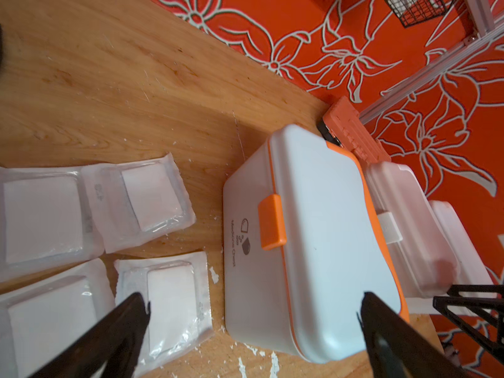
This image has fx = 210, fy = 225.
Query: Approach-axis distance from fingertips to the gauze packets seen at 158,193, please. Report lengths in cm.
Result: Looks like 17 cm.
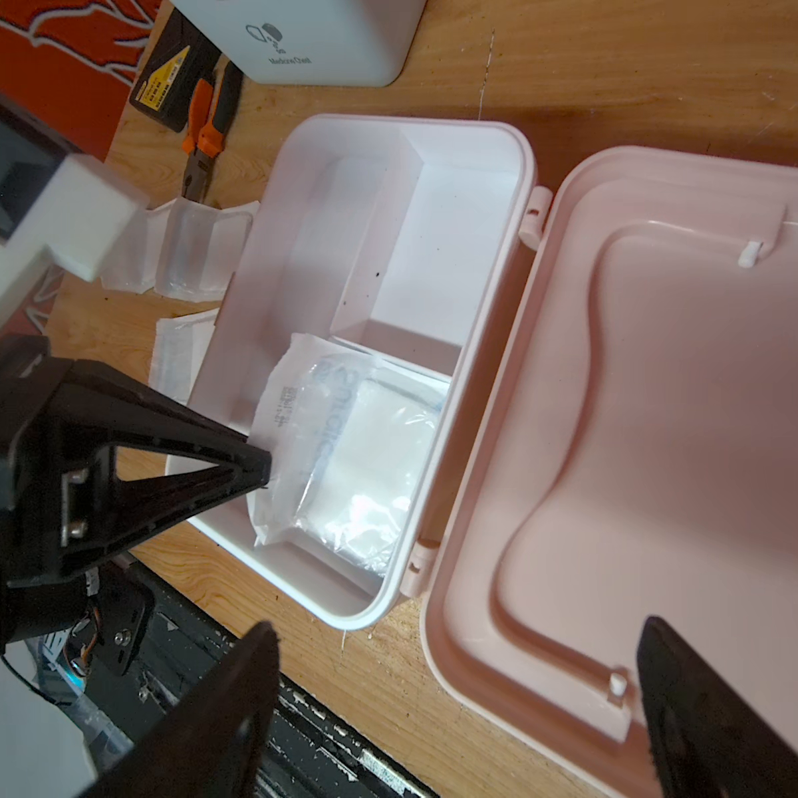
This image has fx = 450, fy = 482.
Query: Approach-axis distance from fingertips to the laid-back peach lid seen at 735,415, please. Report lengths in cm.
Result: Looks like 9 cm.
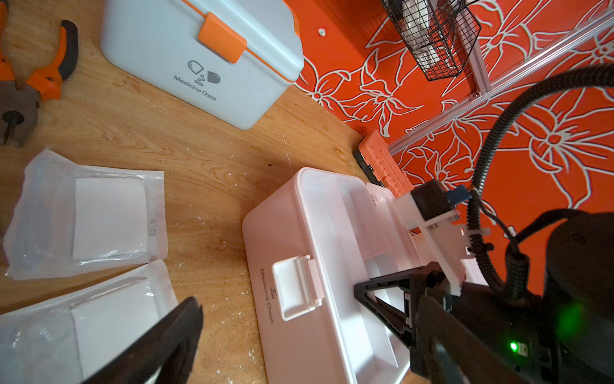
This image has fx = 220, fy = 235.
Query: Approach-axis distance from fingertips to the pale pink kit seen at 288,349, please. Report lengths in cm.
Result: Looks like 7 cm.
